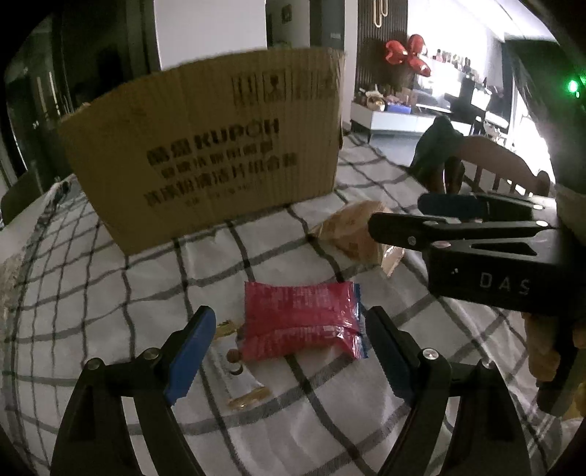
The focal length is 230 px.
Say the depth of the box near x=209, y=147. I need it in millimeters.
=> ~146 millimeters
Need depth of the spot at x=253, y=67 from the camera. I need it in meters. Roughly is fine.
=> ~0.11 meters
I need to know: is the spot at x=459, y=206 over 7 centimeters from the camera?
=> Yes
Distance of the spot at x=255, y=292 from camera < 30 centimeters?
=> Yes
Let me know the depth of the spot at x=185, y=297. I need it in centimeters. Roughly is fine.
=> ~16 centimeters
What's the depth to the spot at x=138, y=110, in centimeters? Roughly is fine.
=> ~10 centimeters
